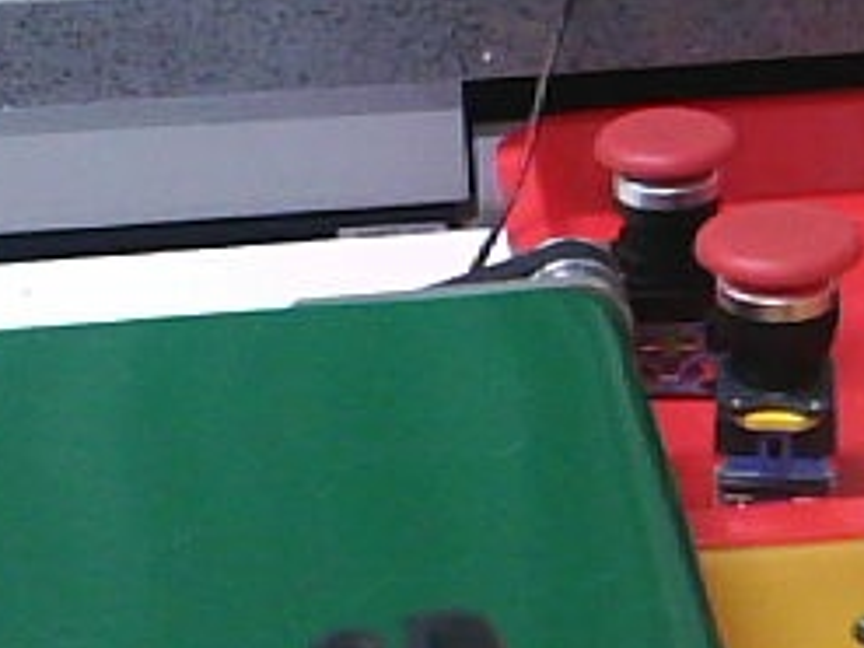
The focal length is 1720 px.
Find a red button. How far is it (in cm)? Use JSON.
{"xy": [788, 250], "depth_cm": 39.3}
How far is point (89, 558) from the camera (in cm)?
32.3
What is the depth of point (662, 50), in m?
0.562
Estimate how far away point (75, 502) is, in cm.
33.9
